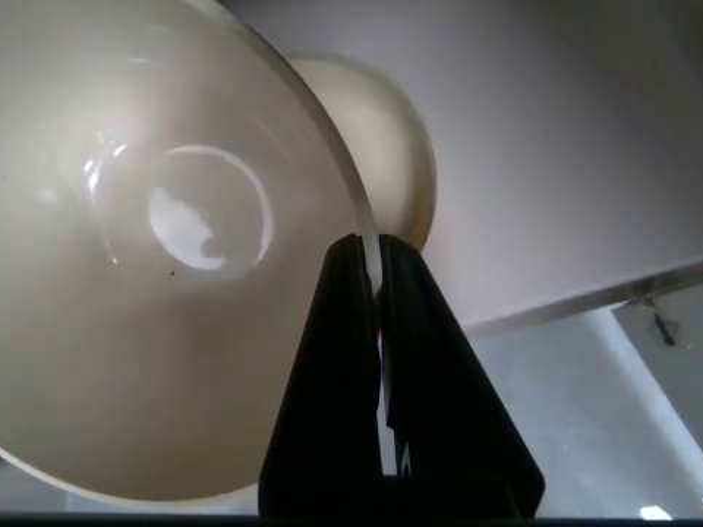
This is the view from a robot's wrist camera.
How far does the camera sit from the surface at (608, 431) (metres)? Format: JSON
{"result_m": 0.548}
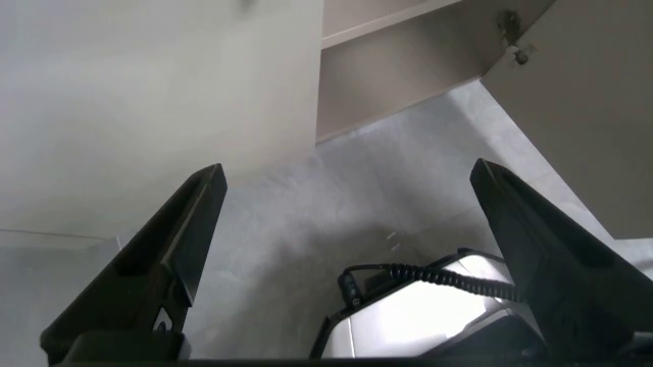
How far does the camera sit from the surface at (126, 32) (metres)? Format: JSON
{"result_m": 0.196}
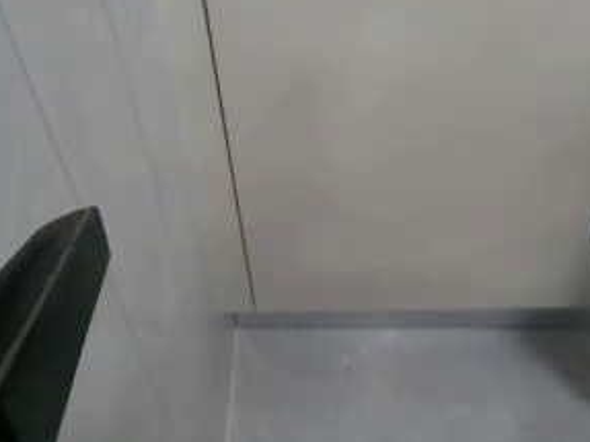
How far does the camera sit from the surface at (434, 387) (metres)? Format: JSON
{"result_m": 0.784}
